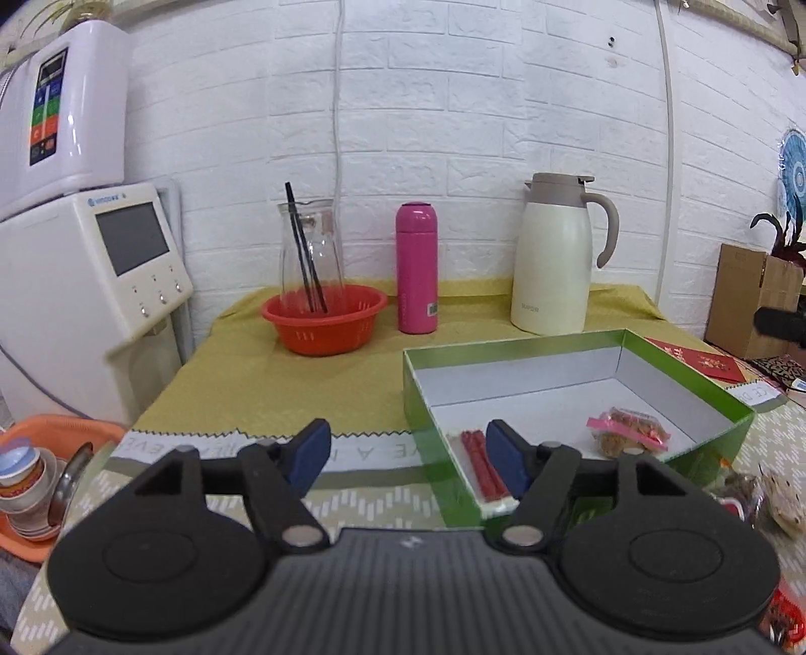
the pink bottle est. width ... 6.1 cm
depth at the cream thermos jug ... 53.2 cm
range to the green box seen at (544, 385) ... 40.7 cm
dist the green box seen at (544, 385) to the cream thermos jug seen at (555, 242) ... 24.4 cm
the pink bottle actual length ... 20.1 cm
